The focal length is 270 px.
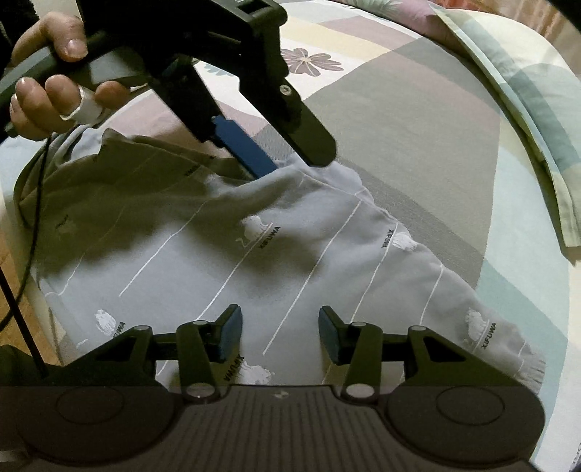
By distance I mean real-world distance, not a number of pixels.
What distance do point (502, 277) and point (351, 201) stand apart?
16.2cm

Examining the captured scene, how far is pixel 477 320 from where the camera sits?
0.146 m

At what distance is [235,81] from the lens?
0.270 meters

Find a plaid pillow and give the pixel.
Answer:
(527, 91)

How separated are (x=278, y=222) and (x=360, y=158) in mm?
106

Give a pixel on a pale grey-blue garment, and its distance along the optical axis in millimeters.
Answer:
[291,261], 173 millimeters

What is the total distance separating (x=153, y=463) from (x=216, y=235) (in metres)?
0.156

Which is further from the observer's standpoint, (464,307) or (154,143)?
(154,143)

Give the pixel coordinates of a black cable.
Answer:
(36, 226)

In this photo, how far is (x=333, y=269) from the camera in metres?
0.171

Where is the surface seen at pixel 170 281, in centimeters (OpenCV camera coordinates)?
(-7.4, 1.9, 16.3)

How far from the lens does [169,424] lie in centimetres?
4.1

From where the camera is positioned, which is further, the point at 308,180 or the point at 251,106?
the point at 251,106

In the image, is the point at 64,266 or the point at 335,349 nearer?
the point at 335,349

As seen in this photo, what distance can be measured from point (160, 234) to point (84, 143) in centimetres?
16.3

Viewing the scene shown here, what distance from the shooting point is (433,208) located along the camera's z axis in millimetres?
211

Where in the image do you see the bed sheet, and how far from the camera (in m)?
[399, 120], 0.264 m

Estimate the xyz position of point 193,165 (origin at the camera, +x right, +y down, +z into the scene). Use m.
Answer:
(-0.073, -0.069, 0.201)

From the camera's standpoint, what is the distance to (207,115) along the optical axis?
0.157 metres

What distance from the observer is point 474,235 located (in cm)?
20.3

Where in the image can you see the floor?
(11, 276)

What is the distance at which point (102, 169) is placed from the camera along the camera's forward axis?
0.190 metres
